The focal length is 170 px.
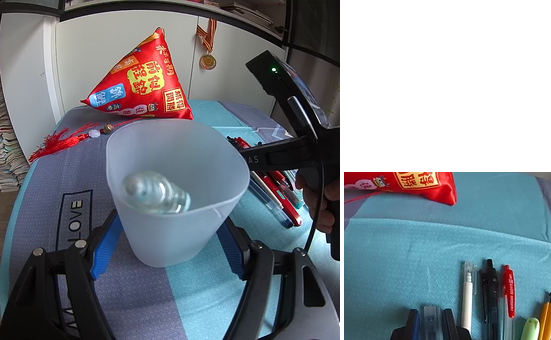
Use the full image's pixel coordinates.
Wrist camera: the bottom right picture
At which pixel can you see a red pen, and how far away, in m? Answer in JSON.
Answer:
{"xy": [509, 291], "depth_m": 0.124}

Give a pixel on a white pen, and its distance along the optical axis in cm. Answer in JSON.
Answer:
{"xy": [467, 299], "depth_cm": 12.8}

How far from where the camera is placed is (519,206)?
0.674 feet

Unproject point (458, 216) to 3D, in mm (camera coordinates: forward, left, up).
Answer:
(188, -13, 44)

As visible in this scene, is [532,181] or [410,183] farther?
[532,181]

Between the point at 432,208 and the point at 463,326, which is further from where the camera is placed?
the point at 432,208

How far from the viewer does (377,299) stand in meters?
0.13

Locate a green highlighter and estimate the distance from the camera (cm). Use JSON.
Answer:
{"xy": [528, 335], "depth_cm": 10.6}

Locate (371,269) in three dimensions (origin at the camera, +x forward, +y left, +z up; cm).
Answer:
(14.7, 7.0, -1.2)

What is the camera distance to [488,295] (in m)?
0.13

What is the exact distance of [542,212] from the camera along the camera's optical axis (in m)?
0.20

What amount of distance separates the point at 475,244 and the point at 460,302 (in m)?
0.06

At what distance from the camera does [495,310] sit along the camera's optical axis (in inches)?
4.80

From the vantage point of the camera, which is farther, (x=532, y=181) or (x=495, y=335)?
(x=532, y=181)

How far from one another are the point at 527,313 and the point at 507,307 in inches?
0.95

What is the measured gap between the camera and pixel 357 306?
0.13 m

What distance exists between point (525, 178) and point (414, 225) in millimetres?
216

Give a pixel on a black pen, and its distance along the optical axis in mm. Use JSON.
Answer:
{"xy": [491, 291], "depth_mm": 130}

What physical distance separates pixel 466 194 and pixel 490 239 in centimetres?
8.0

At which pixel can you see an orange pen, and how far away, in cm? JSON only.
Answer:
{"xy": [548, 324], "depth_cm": 11.1}

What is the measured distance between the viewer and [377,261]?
0.15 meters

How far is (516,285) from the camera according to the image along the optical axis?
0.14 metres
